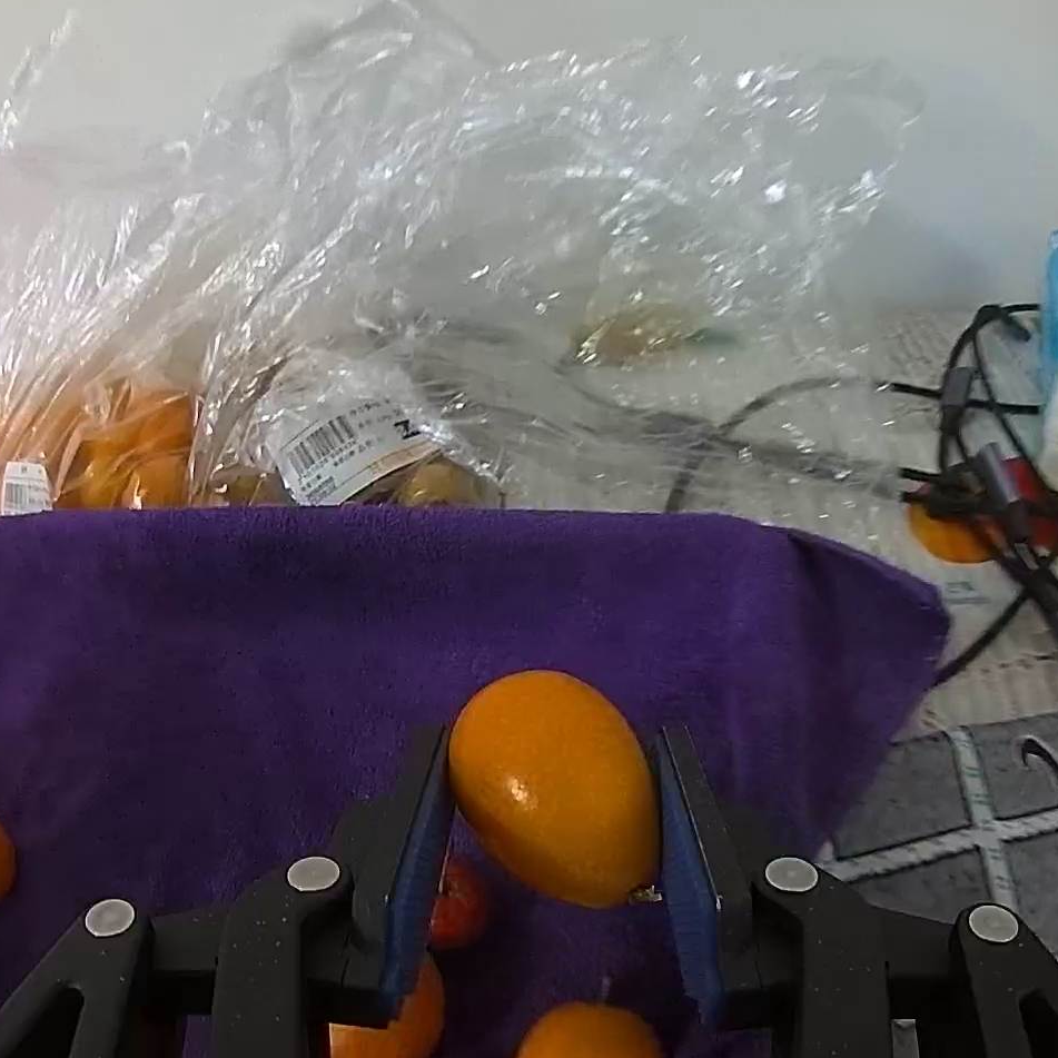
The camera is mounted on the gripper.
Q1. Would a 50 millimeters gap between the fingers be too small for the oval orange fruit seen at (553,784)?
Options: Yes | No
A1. No

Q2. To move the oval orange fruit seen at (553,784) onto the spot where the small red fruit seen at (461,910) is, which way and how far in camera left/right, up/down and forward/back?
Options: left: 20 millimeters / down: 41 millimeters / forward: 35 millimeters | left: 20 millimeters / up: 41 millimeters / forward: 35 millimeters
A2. left: 20 millimeters / down: 41 millimeters / forward: 35 millimeters

